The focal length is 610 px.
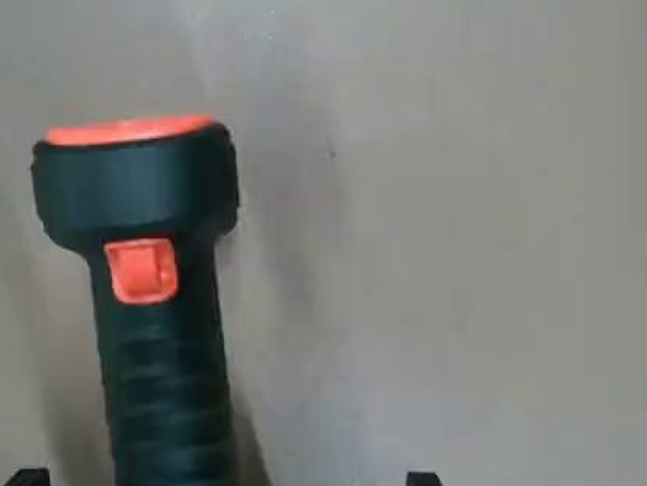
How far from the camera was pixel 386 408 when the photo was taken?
0.214 meters

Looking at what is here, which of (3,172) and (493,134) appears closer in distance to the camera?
(3,172)

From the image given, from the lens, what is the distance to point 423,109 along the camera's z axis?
20.3cm

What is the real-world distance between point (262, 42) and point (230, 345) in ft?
0.323

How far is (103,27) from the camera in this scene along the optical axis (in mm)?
184

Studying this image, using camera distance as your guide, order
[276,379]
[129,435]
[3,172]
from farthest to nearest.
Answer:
[276,379] > [3,172] > [129,435]

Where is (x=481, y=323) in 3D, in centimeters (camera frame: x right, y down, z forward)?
(5.5, 2.8, 21.5)

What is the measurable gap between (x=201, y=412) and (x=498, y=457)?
0.132 m

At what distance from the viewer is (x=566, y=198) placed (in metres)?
0.214

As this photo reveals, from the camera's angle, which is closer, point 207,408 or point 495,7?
point 207,408

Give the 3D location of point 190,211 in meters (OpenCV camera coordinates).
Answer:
(-0.028, -0.007, 0.126)

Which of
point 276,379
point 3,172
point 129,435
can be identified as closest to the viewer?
point 129,435

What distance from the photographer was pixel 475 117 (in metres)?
0.206

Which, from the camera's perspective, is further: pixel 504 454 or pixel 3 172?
pixel 504 454

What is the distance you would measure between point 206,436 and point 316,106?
0.110 metres

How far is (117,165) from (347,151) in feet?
0.311

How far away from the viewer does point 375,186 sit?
20.3 cm

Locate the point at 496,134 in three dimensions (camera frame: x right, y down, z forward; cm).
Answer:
(5.6, -3.5, 20.7)

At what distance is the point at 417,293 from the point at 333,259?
1.25 inches

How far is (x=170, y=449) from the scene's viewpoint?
136 mm

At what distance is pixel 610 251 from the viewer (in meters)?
0.219

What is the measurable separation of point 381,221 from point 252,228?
4.3cm

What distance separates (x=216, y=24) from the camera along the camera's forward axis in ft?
0.621
